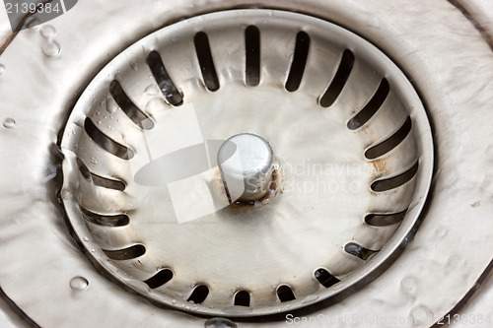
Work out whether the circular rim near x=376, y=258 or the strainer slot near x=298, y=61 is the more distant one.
Probably the strainer slot.
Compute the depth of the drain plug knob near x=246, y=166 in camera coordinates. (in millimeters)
I'd estimate 178 millimeters.
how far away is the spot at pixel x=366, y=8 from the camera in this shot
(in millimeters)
Looks like 190 millimeters.
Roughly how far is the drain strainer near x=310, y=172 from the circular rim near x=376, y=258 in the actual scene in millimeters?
Best guess: 30 millimeters.
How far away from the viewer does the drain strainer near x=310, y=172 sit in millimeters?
Around 190 millimeters.
